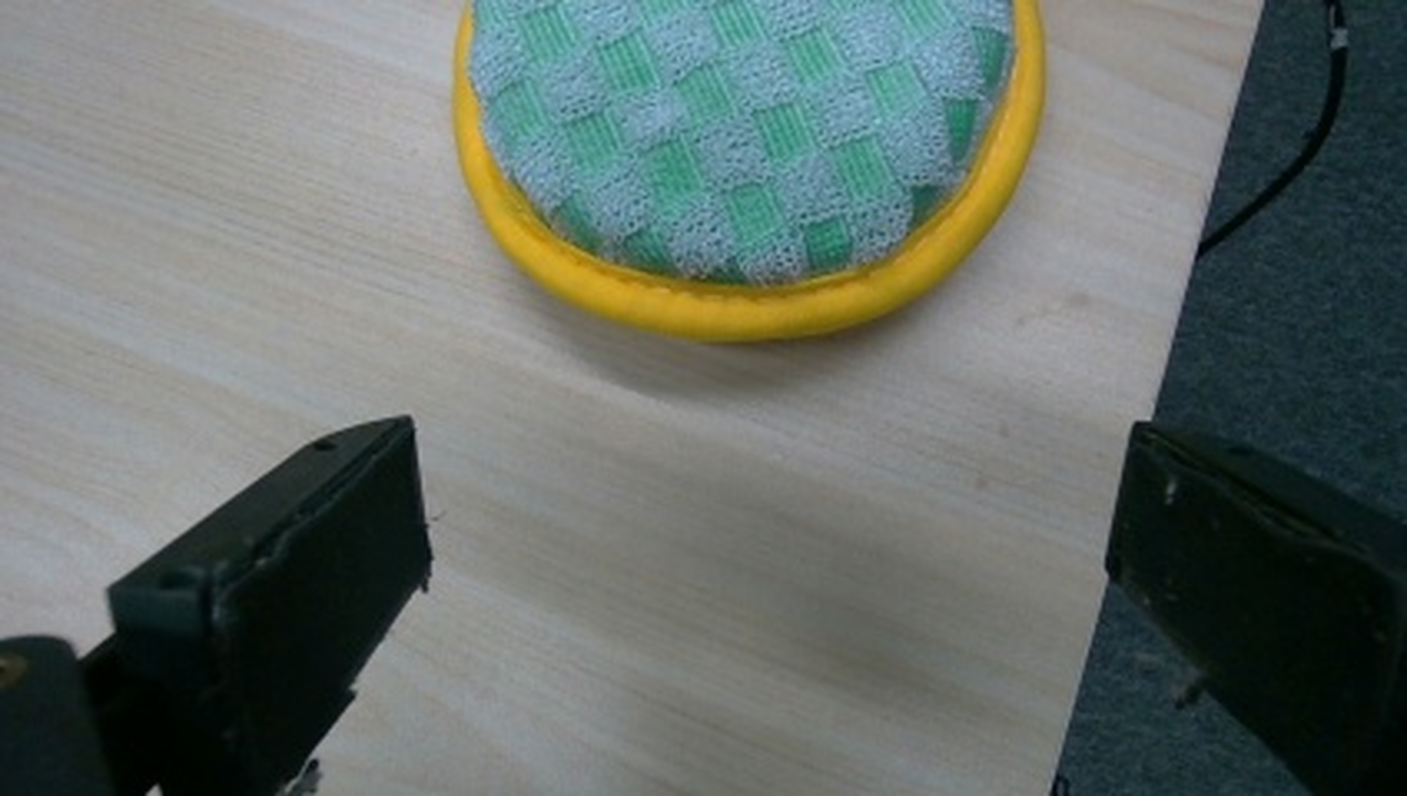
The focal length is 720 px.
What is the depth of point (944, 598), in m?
0.136
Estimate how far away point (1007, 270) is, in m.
0.149
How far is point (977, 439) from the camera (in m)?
0.142
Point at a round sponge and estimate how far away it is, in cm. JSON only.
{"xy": [744, 157], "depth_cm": 12.4}
